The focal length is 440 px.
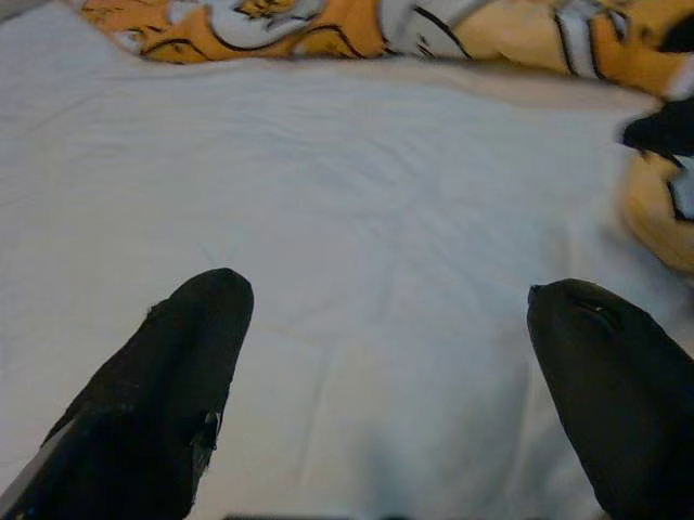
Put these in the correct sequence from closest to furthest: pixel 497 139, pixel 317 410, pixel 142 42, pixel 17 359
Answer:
1. pixel 317 410
2. pixel 17 359
3. pixel 497 139
4. pixel 142 42

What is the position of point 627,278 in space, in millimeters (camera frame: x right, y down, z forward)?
(187, 12, 298)

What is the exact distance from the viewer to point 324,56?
0.528 m

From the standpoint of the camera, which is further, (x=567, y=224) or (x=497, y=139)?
(x=497, y=139)

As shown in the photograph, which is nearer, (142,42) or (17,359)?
(17,359)

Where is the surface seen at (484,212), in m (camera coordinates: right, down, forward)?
(0.100, -0.036, 0.331)

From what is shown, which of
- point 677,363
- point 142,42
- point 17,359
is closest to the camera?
point 677,363

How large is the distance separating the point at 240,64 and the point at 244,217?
0.942 ft

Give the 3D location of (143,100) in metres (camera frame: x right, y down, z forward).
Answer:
(-0.252, -0.197, 0.538)

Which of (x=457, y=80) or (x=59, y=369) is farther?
(x=457, y=80)

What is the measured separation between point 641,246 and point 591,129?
11.9cm

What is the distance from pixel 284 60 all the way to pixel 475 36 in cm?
23.8

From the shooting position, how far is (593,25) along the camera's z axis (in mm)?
371

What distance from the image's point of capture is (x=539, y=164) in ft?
1.157

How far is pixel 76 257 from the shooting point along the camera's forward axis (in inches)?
14.52

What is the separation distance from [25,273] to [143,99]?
273 mm

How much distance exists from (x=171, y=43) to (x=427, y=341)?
1.787ft

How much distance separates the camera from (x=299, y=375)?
27.0 cm

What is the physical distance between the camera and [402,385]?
10.39 inches

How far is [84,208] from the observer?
1.355 feet

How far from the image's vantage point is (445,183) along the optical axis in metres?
0.357

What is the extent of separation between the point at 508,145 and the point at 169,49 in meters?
0.473

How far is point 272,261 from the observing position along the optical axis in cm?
33.1
